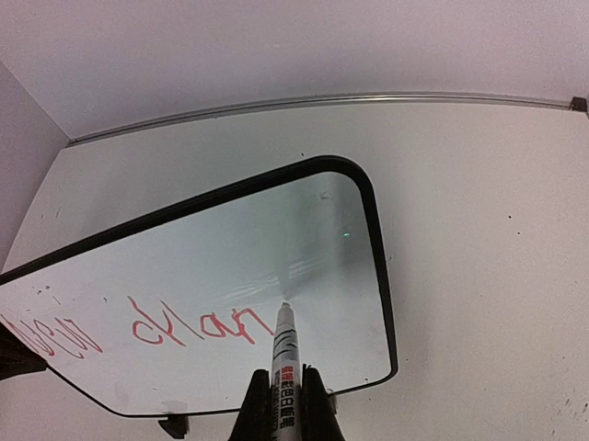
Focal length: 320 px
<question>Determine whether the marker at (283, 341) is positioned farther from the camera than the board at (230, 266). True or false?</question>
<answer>false</answer>
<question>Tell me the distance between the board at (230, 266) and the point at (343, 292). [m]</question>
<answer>0.063 meters</answer>
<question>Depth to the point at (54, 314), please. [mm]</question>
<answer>164 millimeters</answer>
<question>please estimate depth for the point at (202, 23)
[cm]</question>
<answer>40.5 centimeters</answer>
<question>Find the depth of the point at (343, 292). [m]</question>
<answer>0.169 meters</answer>
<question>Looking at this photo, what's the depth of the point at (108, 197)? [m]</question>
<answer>0.490 meters</answer>
